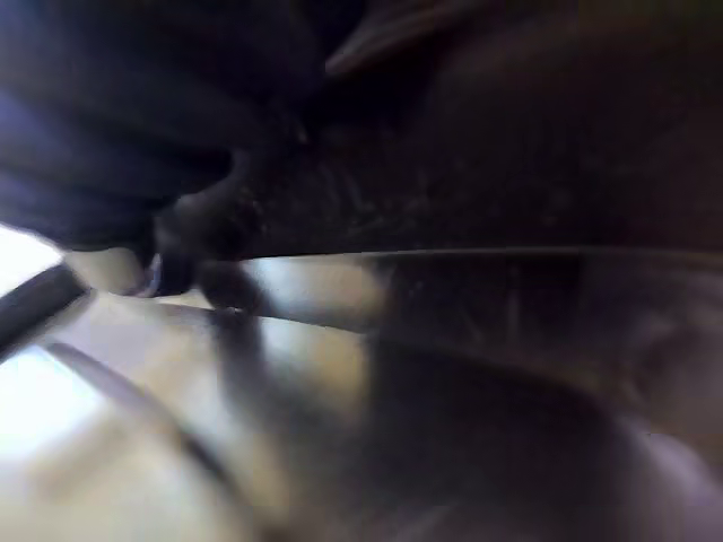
Prompt: I need to know which of the point at (84, 368) and the point at (539, 463) is farther from the camera.
Response: the point at (84, 368)

Prompt: please estimate depth for the point at (145, 422)
Response: roughly 11.1 cm

Prompt: the depth at the point at (522, 156)?
Response: roughly 8.0 cm

Prompt: Looking at this photo, what's the depth of the point at (697, 289)?
Response: roughly 6.5 cm

